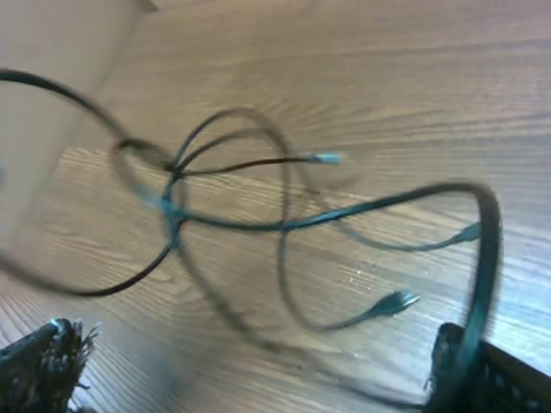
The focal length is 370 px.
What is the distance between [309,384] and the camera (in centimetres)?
36.9

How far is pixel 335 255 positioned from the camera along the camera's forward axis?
41.2cm

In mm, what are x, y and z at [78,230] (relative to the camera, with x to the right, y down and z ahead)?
(-353, 42, 653)

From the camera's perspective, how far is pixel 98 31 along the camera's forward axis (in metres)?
0.83

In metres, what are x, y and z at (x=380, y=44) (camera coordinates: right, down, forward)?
(0.142, -0.220, 0.506)

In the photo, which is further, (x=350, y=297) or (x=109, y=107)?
(x=109, y=107)

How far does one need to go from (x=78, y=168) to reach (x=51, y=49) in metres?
0.26

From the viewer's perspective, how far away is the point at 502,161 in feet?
1.22

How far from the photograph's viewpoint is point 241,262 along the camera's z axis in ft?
1.52

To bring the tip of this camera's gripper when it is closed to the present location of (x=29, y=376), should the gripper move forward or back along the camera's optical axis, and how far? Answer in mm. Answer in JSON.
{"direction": "back", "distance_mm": 25}

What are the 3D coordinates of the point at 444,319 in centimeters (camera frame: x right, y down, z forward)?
(15.2, 10.1, 33.9)

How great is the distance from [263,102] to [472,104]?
0.28 meters

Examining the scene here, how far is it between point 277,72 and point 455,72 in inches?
10.08

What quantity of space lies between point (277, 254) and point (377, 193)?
5.30 inches

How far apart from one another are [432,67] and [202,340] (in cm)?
43.0

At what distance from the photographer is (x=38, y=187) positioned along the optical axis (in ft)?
2.56

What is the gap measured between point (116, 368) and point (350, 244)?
35.0cm

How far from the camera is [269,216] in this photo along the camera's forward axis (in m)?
0.47

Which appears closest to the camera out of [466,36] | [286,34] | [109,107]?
[466,36]

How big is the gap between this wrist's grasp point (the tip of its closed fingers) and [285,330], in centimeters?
32.4

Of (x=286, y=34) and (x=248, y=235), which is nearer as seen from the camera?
(x=248, y=235)

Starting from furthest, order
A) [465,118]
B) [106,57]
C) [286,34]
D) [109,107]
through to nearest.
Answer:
[106,57] > [109,107] > [286,34] > [465,118]

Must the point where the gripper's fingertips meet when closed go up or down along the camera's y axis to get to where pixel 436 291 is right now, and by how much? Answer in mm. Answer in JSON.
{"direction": "down", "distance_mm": 45}

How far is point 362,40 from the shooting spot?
0.52 meters

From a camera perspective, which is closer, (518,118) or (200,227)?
(518,118)

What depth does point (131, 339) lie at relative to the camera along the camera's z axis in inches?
19.54

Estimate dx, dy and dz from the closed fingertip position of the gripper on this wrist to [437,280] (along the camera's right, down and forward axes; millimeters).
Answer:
(156, 35, 260)
